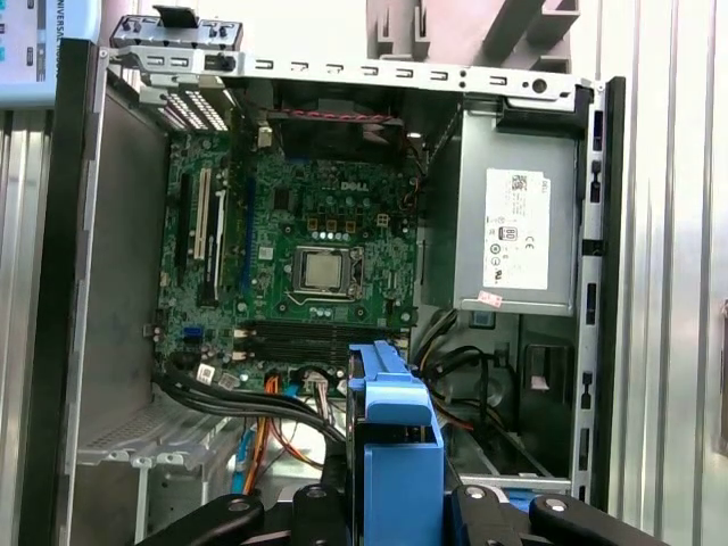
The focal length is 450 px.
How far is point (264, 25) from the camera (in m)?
0.456
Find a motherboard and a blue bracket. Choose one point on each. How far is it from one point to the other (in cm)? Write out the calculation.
Motherboard: pixel (289, 256), depth ≈ 42.8 cm
Blue bracket: pixel (403, 494), depth ≈ 11.1 cm
Offset across the image ≈ 11.0 cm
Depth offset = 42.8 − 11.1 = 31.7 cm
Total distance = √(offset across the image² + depth offset²) = √(11.0² + 31.7²) = 33.6 cm
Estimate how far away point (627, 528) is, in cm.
9.6
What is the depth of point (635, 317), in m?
0.452
